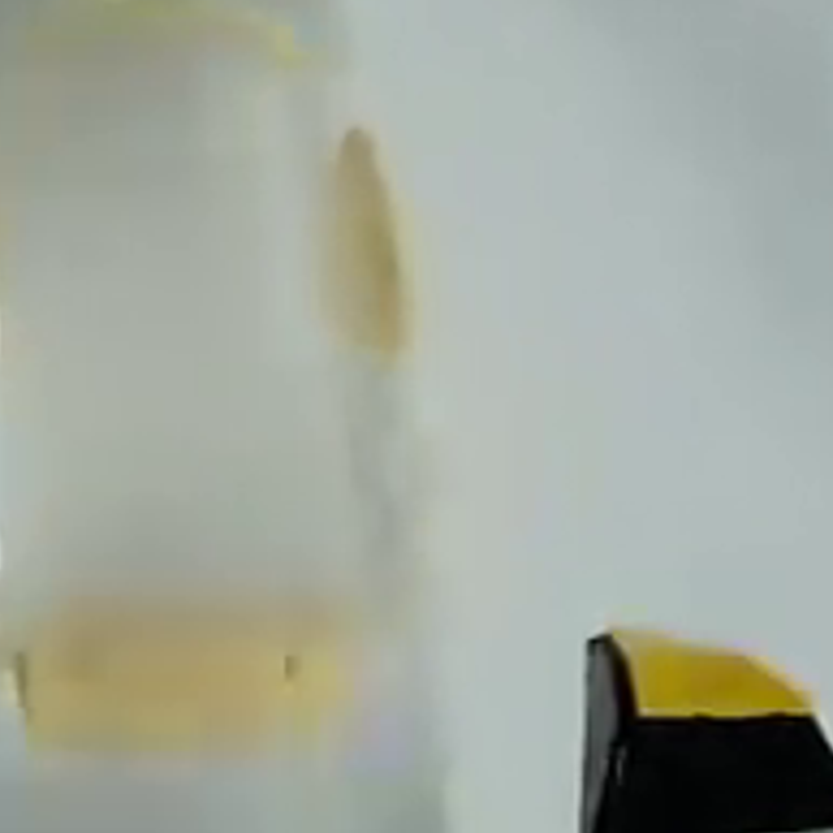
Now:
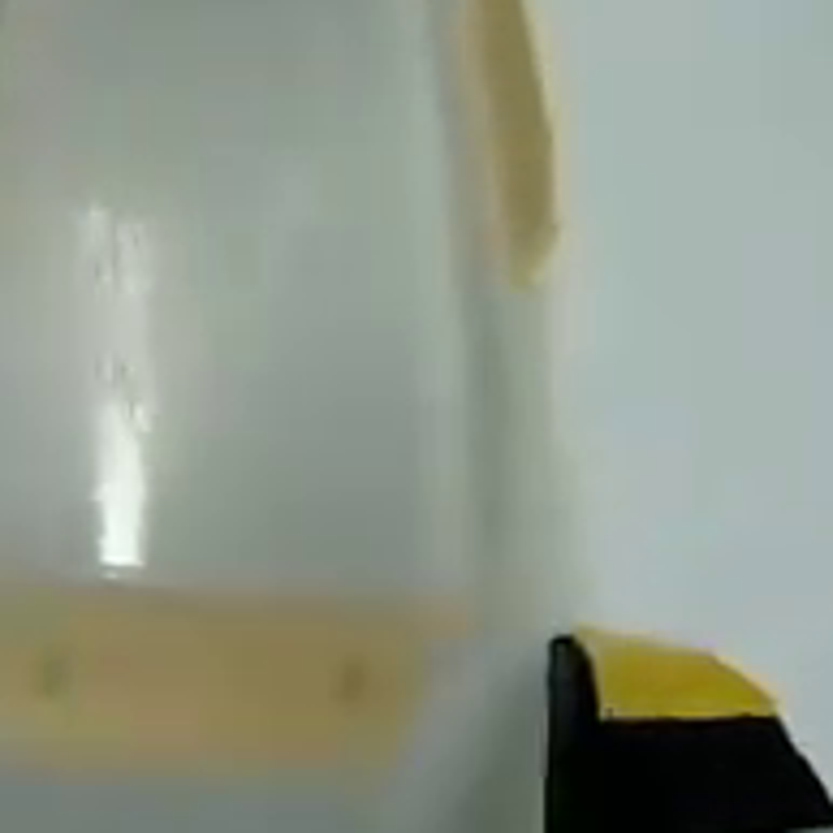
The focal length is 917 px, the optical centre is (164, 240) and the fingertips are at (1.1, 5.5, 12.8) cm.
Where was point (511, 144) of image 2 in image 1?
[375, 279]
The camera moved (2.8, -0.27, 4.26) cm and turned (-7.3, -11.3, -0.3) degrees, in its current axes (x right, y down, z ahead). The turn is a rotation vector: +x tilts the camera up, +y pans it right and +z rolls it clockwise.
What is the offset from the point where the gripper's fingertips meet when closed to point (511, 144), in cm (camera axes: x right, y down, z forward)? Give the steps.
Match in image 1: (375, 279)
Lens distortion: too large to triangulate
Depth ≈ 16.6 cm
Right of the camera ≈ 6.6 cm
Down from the camera ≈ -1.8 cm
Offset = (right, down, depth) − fingertips = (6.6, -1.8, 16.6) − (1.1, 5.5, 12.8) = (5.5, -7.3, 3.8) cm
Would closing now pinch that exact spot? no
